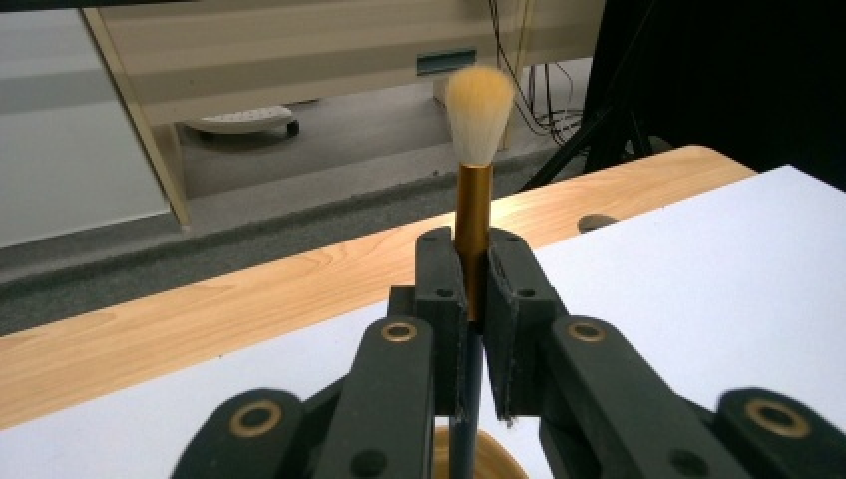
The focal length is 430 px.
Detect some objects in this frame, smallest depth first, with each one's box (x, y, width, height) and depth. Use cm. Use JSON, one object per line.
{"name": "black tripod", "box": [521, 0, 145, 192], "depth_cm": 122.6}
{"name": "white office chair base", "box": [184, 106, 115, 30], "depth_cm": 165.5}

